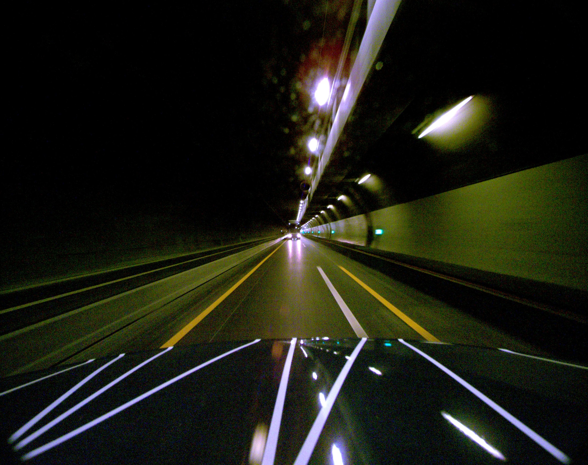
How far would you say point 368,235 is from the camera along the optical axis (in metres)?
18.7

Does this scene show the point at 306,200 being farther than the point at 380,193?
Yes

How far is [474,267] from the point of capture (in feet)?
23.9

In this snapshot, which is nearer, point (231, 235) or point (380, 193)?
point (380, 193)

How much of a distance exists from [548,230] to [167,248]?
65.6 feet

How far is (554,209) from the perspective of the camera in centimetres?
511

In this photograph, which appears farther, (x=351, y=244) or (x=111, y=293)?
(x=351, y=244)

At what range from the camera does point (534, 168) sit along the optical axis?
5.29m

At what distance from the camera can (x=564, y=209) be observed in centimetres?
492

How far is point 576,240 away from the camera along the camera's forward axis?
4750 millimetres

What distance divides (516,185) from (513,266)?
7.64ft

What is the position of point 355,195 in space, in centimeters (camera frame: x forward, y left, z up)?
(1796, -528, 338)

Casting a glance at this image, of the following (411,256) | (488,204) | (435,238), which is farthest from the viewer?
(411,256)

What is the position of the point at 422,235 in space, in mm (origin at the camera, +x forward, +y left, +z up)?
(10643, -6556, -47)

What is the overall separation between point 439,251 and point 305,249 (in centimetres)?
1147

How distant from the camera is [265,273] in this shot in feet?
28.2

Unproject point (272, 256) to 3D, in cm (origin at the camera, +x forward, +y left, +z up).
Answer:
(1449, 159, -151)

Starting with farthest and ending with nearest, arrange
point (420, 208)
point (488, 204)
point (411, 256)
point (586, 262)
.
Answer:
point (411, 256), point (420, 208), point (488, 204), point (586, 262)

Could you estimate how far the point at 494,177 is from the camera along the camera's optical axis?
6.32 meters

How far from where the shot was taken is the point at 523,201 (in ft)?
18.9

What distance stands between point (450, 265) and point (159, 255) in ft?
57.5

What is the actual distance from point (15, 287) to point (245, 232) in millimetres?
35019

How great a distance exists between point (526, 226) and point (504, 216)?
671 millimetres
